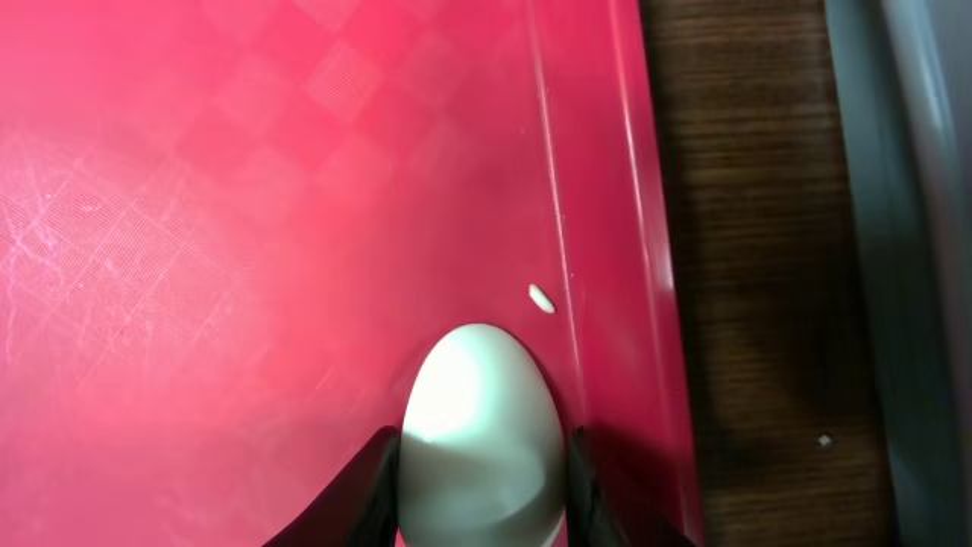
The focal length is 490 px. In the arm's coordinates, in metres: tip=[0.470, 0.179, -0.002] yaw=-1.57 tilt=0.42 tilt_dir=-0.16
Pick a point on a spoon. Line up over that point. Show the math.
Spoon: at (479, 411)
Spot straight below the gripper: (479, 453)
Error right in the picture ≈ -0.001 m
Error up in the picture ≈ 0.010 m
Picture right, in the arm's axes = (cos(yaw), sin(yaw)) = (cos(-1.57), sin(-1.57)) = (0.001, -1.000)
Picture up, in the arm's axes = (-sin(yaw), cos(yaw)) = (1.000, 0.001)
Move = error right × picture right + error up × picture up = -0.001 × (0.001, -1.000) + 0.010 × (1.000, 0.001) = (0.010, 0.001) m
Goal = tip + move = (0.470, 0.179) + (0.010, 0.001) = (0.480, 0.180) m
Length of the move = √(0.010² + 0.001²) = 0.010 m
Lined up to begin with (within 0.02 m)? 0.010 < 0.02, so yes
